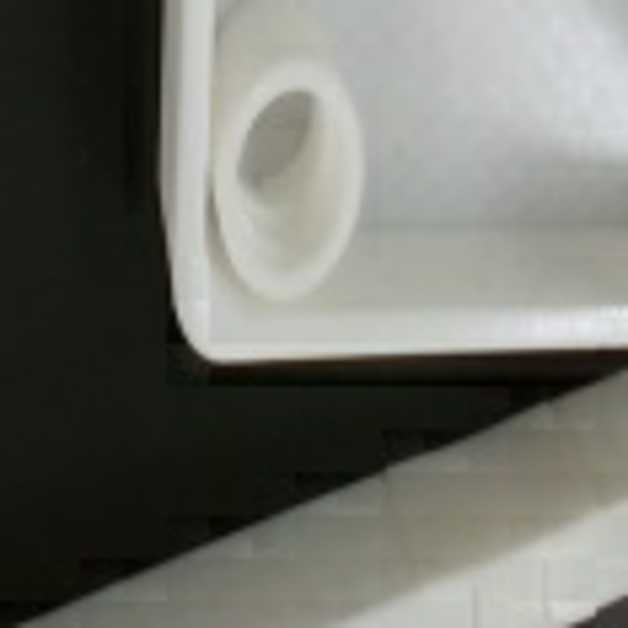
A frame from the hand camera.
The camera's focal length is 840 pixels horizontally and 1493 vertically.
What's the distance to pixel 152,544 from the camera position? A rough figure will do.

The depth is 24 centimetres.

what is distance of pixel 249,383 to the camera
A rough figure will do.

It's roughly 23 centimetres from the lens.

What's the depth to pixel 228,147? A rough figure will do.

Maybe 18 centimetres.

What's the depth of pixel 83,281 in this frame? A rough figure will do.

Approximately 21 centimetres.

